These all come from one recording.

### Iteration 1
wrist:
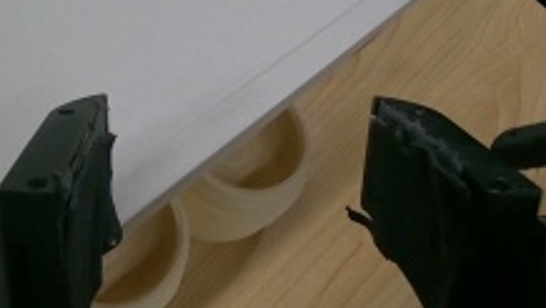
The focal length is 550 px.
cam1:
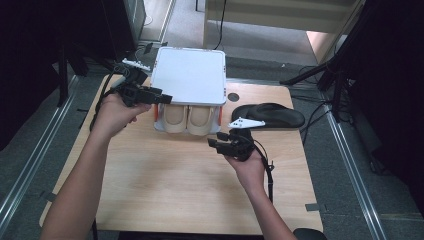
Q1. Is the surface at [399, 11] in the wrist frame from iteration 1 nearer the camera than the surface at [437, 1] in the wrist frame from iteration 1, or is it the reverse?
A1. The surface at [399, 11] in the wrist frame from iteration 1.

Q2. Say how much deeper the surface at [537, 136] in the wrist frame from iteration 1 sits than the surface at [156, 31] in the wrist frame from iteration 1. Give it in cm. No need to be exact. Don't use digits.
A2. Eleven centimetres.


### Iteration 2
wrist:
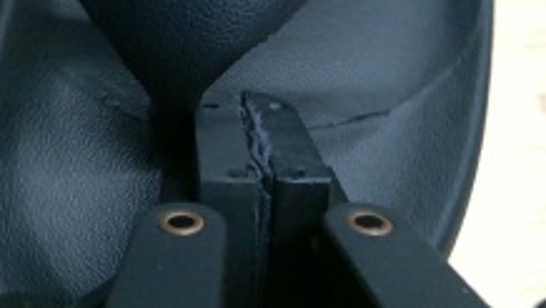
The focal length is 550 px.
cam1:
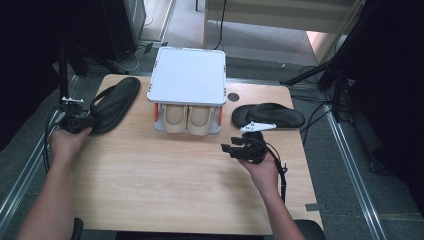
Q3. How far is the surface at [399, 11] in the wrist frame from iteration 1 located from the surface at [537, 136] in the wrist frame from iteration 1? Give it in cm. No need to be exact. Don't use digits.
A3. Eleven centimetres.

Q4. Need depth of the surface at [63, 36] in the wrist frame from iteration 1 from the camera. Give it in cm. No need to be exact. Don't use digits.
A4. Thirteen centimetres.

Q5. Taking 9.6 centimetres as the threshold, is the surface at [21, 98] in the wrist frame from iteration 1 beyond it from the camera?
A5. Yes.

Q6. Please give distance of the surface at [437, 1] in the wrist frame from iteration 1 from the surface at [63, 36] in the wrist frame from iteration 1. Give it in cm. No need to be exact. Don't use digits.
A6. Forty-one centimetres.

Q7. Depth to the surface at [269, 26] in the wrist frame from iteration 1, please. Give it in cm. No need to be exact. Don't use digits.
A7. Sixteen centimetres.

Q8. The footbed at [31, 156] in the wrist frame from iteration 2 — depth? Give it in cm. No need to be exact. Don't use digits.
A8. Nine centimetres.

